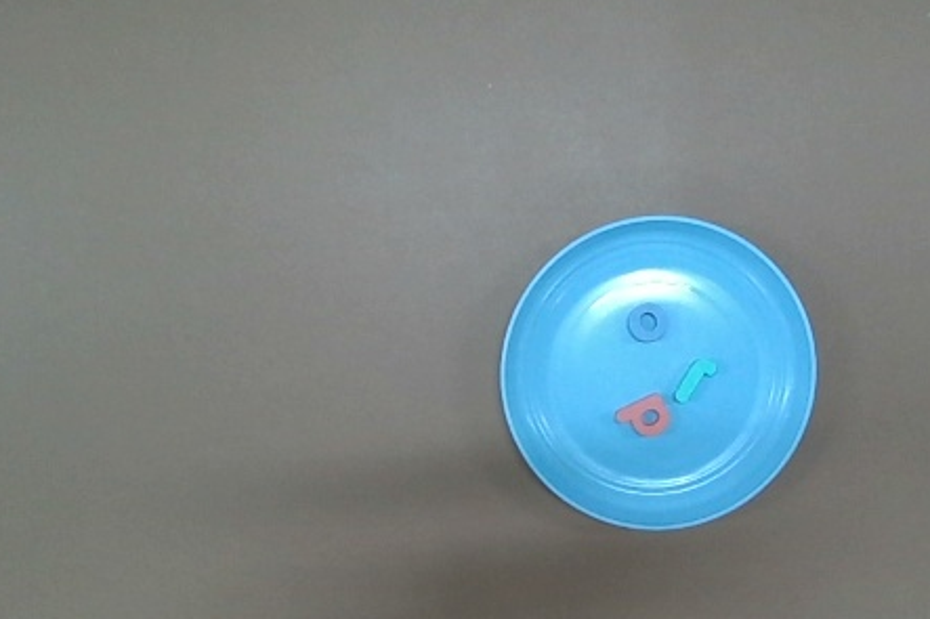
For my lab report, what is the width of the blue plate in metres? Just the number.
0.198

